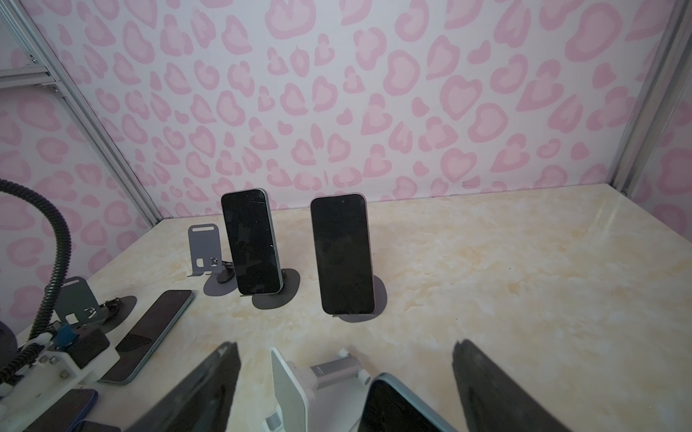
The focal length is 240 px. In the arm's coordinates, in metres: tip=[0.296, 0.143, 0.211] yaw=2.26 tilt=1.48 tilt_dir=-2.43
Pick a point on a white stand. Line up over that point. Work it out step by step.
White stand: at (337, 395)
Going straight down, the gripper lands: below the picture
Error right in the picture ≈ -0.049 m
Error up in the picture ≈ 0.078 m
Picture right, in the arm's axes = (cos(yaw), sin(yaw)) = (cos(2.26), sin(2.26)) = (-0.636, 0.772)
Picture up, in the arm's axes = (-sin(yaw), cos(yaw)) = (-0.772, -0.636)
Move = error right × picture right + error up × picture up = -0.049 × (-0.636, 0.772) + 0.078 × (-0.772, -0.636) = (-0.029, -0.087) m
New position = tip + move = (0.296, 0.143) + (-0.029, -0.087) = (0.267, 0.056) m
Distance to move = √((-0.029)² + (-0.087)²) = 0.092 m
Lined up to begin with (within 0.02 m)? 0.092 ≥ 0.02, so no
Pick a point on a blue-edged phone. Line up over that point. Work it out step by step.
Blue-edged phone: at (395, 411)
Going straight down, the gripper lands: below the picture
Error right in the picture ≈ 0.015 m
Error up in the picture ≈ 0.009 m
Picture right, in the arm's axes = (cos(yaw), sin(yaw)) = (cos(2.26), sin(2.26)) = (-0.636, 0.772)
Picture up, in the arm's axes = (-sin(yaw), cos(yaw)) = (-0.772, -0.636)
Move = error right × picture right + error up × picture up = 0.015 × (-0.636, 0.772) + 0.009 × (-0.772, -0.636) = (-0.016, 0.006) m
New position = tip + move = (0.296, 0.143) + (-0.016, 0.006) = (0.280, 0.149) m
Distance to move = √((-0.016)² + 0.006²) = 0.017 m
Lined up to begin with (within 0.02 m)? 0.017 < 0.02, so yes
